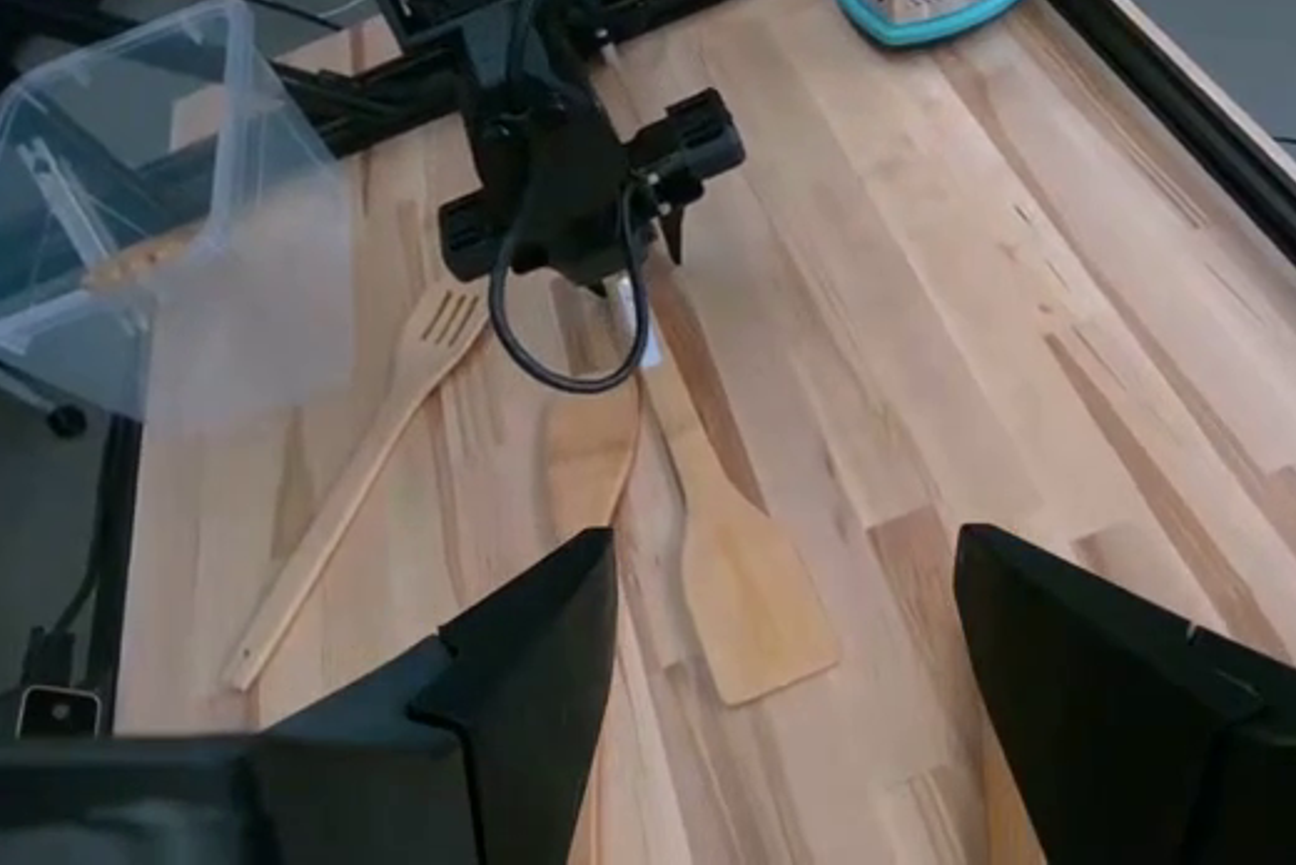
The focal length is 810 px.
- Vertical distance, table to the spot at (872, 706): 0.0 inches.
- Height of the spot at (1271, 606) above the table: 0.0 inches.
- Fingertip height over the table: 11.9 inches.
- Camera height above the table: 16.0 inches.
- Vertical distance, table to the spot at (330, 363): 0.7 inches.
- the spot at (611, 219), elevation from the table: 4.7 inches.
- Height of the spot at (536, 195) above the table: 6.1 inches.
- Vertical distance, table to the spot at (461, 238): 3.9 inches.
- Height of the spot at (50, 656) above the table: 1.4 inches.
